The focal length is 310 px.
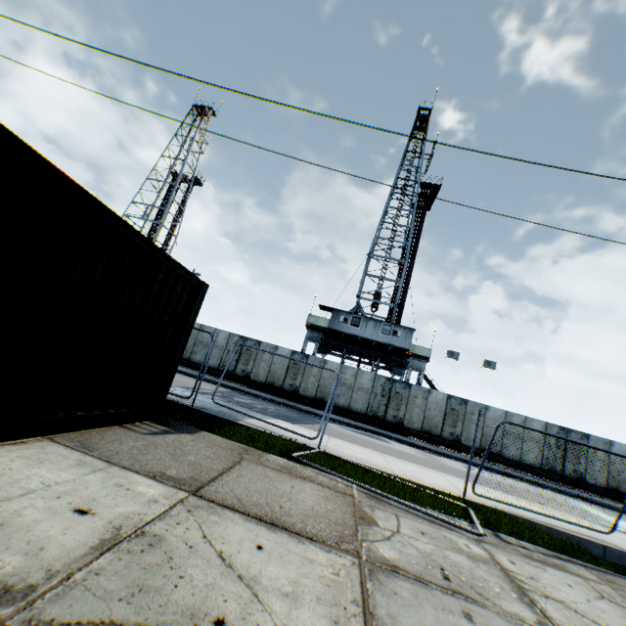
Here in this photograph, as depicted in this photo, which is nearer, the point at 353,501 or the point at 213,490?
the point at 213,490

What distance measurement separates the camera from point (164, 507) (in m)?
3.18

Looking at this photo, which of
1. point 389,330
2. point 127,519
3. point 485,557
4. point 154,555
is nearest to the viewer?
point 154,555

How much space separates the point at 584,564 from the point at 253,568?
6.12 metres

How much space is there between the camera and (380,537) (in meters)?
3.98

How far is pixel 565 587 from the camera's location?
4145 mm

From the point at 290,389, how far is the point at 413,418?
8.45m

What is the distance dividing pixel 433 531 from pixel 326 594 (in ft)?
9.65

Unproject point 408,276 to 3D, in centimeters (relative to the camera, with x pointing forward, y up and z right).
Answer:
(3441, 403, 1048)

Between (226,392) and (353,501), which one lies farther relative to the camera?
(226,392)

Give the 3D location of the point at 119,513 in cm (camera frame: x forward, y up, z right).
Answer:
(285, -182, -176)

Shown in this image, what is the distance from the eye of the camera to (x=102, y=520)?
8.74 feet

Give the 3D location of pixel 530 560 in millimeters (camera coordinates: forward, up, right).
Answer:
(4730, -3747, 3289)

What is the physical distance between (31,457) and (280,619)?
3.11 m

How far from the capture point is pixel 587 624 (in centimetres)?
335

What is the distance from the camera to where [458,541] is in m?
4.64

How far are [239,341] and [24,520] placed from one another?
21.1 m

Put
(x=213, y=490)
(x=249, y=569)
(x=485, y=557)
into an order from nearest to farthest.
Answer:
(x=249, y=569), (x=213, y=490), (x=485, y=557)

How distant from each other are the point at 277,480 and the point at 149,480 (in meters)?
1.98

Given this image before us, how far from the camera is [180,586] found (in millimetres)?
2201

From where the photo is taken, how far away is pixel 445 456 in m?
17.4

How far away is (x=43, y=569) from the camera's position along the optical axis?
78.8 inches
